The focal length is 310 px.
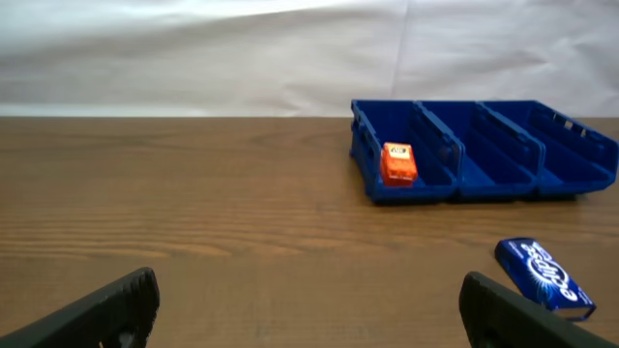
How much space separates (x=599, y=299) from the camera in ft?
0.93

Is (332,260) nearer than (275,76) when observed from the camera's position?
Yes

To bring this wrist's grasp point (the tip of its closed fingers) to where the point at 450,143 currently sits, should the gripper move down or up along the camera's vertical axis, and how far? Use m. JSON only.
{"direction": "up", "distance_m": 0.073}

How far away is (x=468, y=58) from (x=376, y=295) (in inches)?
18.92

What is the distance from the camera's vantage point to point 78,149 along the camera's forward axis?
19.03 inches

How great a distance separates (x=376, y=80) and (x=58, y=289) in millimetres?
535

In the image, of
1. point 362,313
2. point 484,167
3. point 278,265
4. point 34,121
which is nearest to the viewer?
point 362,313

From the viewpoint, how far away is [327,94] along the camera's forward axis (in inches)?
22.91

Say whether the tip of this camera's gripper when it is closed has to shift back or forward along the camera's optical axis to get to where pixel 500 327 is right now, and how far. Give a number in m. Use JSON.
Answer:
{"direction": "back", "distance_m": 0.024}

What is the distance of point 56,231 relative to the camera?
336 millimetres

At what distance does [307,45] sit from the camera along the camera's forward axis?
20.95 inches

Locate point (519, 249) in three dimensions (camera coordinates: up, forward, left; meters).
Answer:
(-0.072, 0.299, -0.209)

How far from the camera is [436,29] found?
0.53 meters

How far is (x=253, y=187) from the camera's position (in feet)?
1.36

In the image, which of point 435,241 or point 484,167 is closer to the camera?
point 435,241

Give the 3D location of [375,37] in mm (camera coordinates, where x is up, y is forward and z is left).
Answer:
(234, 529, -124)

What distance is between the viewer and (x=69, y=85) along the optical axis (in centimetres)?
55.1

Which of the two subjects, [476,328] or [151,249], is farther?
[151,249]

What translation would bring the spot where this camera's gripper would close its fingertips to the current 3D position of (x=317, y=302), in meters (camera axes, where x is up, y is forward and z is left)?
(-0.076, 0.177, -0.013)

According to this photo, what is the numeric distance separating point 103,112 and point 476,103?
2.107 ft

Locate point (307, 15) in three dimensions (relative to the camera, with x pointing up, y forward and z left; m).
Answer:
(0.258, 0.506, -0.007)

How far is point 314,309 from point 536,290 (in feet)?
0.63

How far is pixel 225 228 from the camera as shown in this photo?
0.35 meters

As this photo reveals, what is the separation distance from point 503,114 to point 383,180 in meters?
0.27

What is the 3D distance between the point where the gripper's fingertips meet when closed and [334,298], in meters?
0.20

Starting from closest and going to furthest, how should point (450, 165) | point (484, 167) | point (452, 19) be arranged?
1. point (450, 165)
2. point (484, 167)
3. point (452, 19)

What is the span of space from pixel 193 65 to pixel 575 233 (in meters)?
0.59
